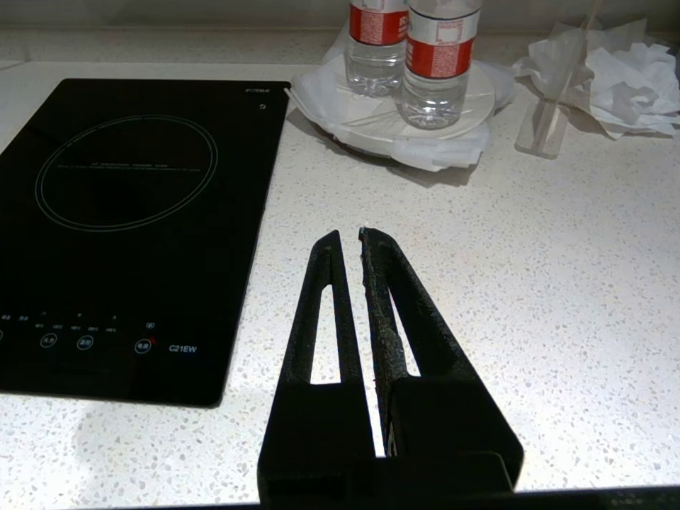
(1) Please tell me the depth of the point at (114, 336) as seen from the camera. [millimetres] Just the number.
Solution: 342
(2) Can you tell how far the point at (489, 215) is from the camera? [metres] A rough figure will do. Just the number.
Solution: 0.43
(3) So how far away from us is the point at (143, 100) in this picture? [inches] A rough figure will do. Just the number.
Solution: 21
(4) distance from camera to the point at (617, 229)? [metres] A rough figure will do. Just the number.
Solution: 0.43
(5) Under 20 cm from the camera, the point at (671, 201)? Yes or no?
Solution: no
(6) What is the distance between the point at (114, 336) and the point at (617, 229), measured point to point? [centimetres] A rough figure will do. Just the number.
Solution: 44
